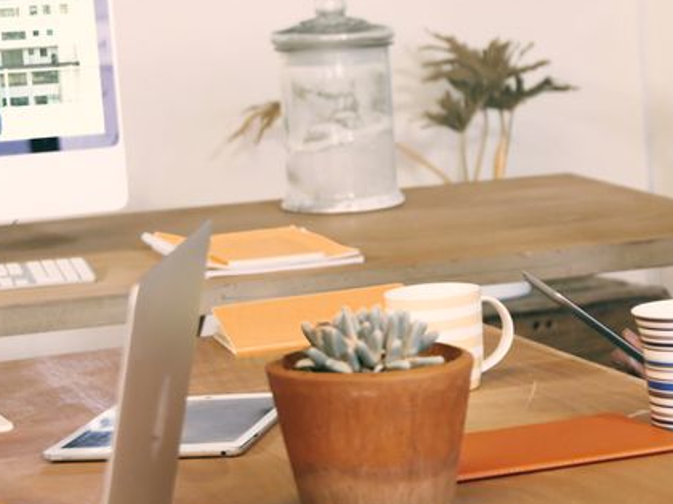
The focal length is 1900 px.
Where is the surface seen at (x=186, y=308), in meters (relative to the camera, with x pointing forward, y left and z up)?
(1.35, 0.10, -0.04)

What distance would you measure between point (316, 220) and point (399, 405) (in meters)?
1.86

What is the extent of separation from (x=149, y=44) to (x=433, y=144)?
709 millimetres

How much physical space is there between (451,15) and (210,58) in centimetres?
58

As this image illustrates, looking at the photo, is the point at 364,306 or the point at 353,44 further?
the point at 353,44

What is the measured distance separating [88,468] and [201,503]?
17 cm

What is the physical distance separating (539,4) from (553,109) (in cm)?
26

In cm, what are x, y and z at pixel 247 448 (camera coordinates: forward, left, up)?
(166, 8, -17)

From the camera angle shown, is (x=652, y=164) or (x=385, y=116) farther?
(x=652, y=164)

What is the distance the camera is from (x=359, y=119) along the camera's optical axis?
127 inches

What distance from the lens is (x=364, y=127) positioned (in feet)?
10.6

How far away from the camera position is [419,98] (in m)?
4.49

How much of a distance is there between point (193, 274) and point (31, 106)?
156cm

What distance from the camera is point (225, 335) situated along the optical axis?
6.99 ft

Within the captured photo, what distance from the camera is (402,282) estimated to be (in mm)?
2663

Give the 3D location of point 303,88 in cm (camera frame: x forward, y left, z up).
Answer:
(326, 6, 28)

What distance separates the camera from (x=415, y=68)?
14.7 feet

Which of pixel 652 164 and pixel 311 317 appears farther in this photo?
pixel 652 164

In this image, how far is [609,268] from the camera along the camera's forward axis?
9.11 feet

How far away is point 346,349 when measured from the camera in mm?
1356

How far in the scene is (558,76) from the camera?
4.60 metres

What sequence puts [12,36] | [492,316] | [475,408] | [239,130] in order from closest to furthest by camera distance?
[475,408]
[12,36]
[492,316]
[239,130]

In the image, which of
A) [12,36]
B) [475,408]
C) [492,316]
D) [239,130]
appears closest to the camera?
[475,408]
